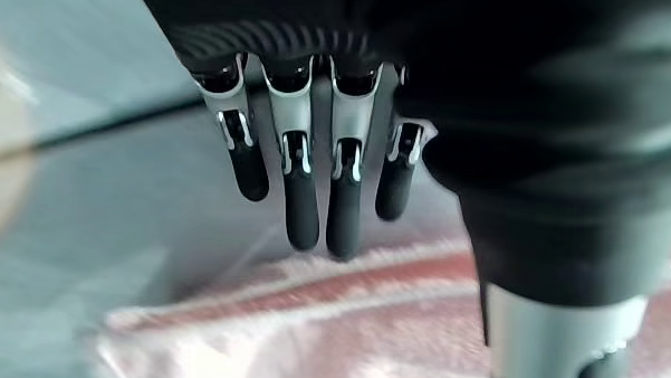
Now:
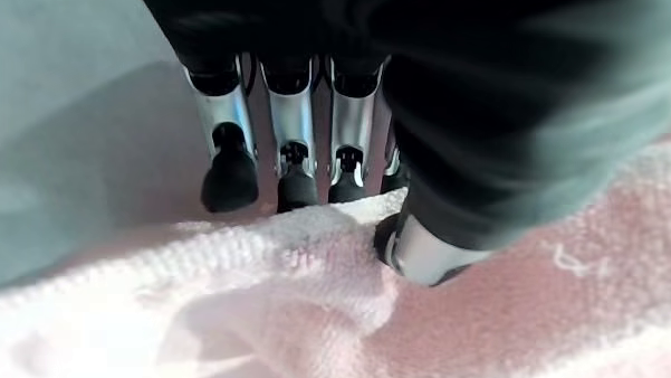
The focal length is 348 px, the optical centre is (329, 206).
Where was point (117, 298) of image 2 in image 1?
[186, 358]
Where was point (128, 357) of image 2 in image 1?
out of view
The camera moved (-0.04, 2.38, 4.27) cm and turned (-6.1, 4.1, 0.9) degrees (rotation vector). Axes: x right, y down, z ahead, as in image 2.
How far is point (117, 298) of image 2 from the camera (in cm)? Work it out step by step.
Same point in image 1: (186, 358)
Lens distortion: small
With the camera's turn undone = (186, 358) rotated by (6.1, -4.1, -0.9) degrees = (165, 322)
Disparity in x = 165 − 117 = 48 px
Pixels from centre = 165 − 329 = -164 px
Depth = (focal length × move right − pixels from centre × move ahead) ÷ disparity = (348 × (-0.04) − (-164) × 4.27) ÷ 48 = (-13.92 − (-700.28)) ÷ 48 = 686.36 ÷ 48 = 14.3 cm
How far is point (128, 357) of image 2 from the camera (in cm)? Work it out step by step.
Same point in image 1: out of view, so can't triangulate
Depth by eye ≈ 15.7 cm
